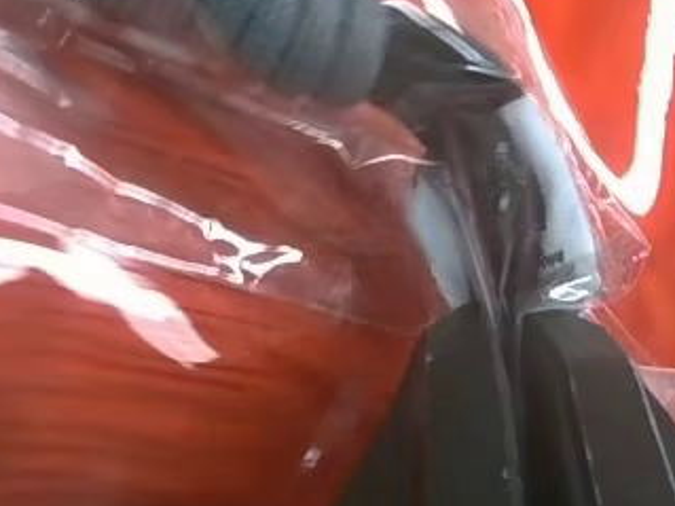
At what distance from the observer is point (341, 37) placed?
0.093m

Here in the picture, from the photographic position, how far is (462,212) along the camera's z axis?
0.303ft

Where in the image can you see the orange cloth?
[32, 447]

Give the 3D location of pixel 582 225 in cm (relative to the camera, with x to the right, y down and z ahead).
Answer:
(2.8, -0.3, 9.5)

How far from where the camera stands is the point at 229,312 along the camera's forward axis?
0.310 ft

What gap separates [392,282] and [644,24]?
83 mm

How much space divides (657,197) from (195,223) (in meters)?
0.081

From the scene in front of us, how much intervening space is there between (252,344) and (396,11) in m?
0.041

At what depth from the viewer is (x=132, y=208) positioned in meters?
0.092

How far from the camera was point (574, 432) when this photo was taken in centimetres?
6.8

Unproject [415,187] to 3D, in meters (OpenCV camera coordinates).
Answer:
(0.009, -0.008, 0.097)

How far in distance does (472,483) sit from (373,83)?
0.164 ft

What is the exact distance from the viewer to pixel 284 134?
0.098m

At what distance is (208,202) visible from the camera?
3.79 inches

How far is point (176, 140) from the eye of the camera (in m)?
0.096
